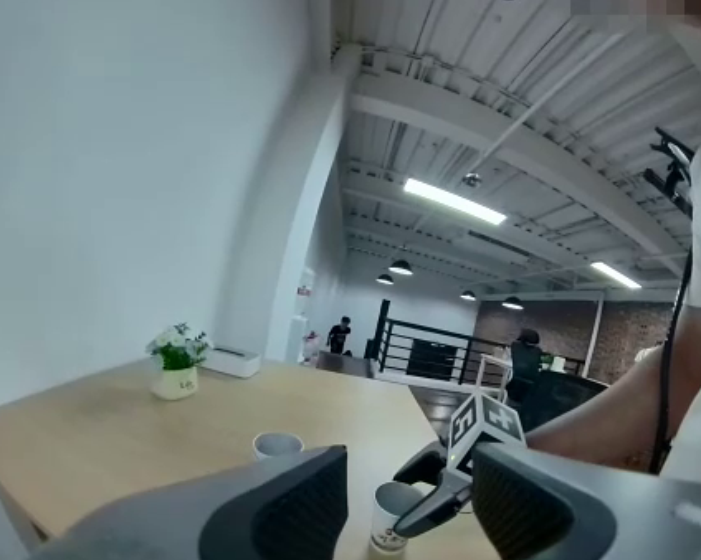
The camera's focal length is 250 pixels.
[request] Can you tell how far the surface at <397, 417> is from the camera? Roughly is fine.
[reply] Close to 28 in.
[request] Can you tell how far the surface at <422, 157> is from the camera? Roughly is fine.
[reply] Close to 98 in.
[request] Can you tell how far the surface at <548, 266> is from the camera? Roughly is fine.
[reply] Close to 139 in.
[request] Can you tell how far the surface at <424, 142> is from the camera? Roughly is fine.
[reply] Close to 89 in.
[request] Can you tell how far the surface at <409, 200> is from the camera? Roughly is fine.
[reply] Close to 128 in.
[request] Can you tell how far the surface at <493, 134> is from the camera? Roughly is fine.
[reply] Close to 63 in.
